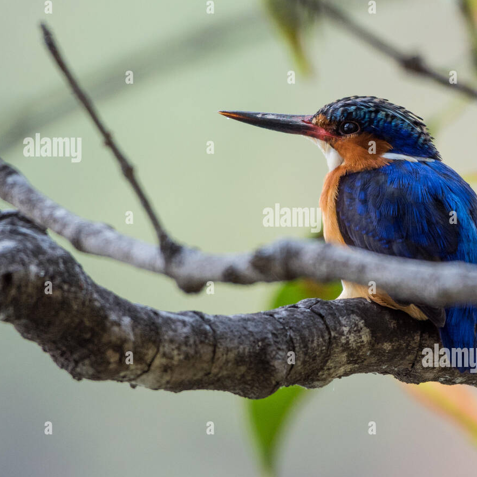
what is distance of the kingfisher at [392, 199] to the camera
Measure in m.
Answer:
0.396
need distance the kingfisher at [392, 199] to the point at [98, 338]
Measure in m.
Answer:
0.150
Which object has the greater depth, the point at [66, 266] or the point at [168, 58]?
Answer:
point at [168, 58]
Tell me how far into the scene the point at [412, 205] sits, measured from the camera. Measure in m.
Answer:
0.392
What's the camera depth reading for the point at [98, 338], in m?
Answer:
0.279
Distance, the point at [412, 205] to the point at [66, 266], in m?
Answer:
0.154
